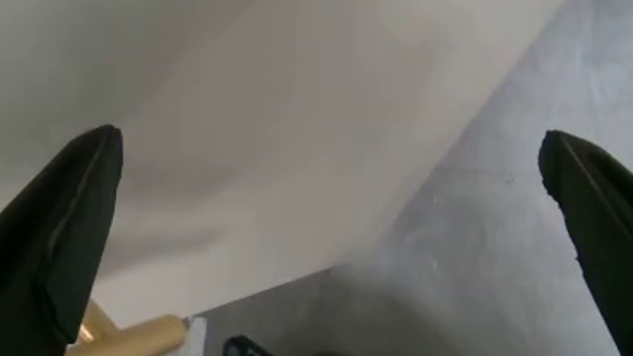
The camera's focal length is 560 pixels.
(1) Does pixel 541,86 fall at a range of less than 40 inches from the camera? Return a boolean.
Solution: True
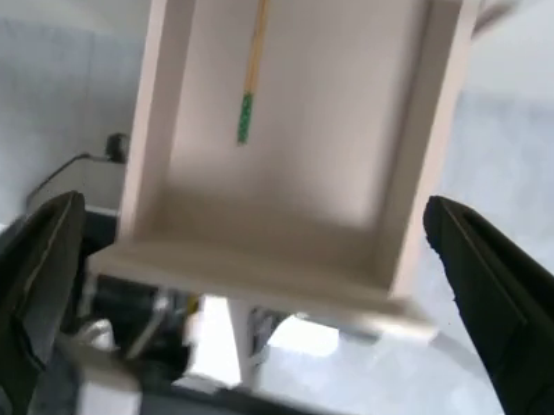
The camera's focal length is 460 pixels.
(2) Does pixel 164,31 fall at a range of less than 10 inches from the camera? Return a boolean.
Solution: False
